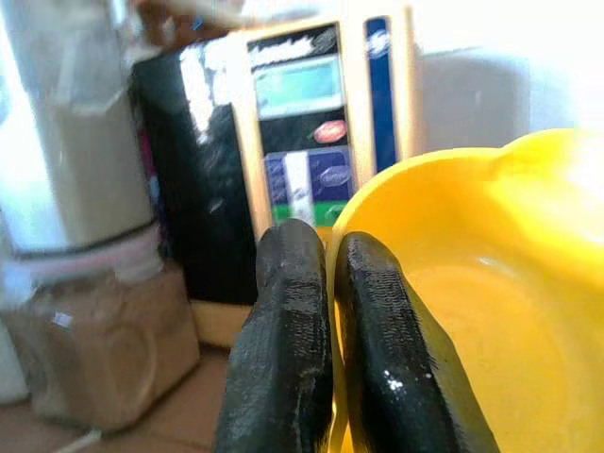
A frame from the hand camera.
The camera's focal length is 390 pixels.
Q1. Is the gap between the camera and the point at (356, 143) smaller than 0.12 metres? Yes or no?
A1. No.

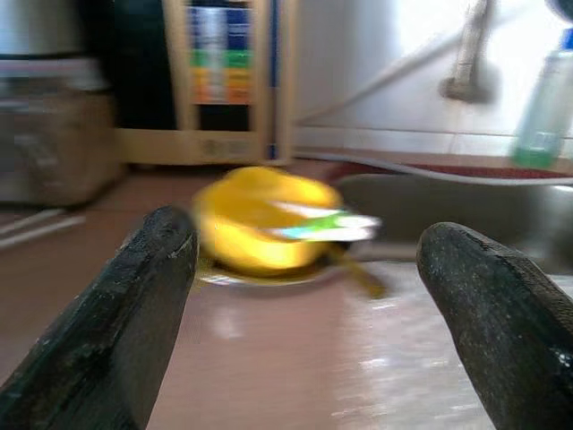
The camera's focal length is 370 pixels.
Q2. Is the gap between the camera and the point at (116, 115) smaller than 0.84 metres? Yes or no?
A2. Yes.

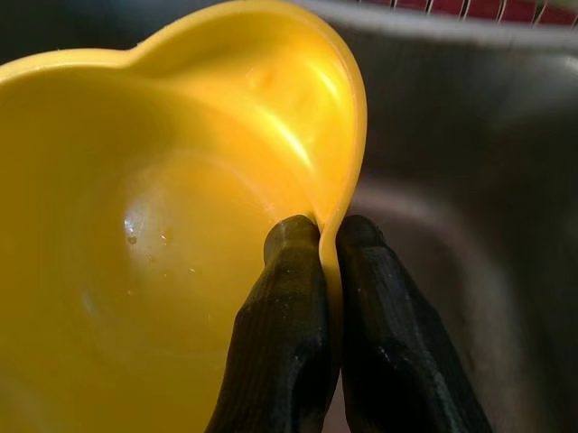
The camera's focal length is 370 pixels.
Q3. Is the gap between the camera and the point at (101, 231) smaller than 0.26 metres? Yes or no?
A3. Yes.

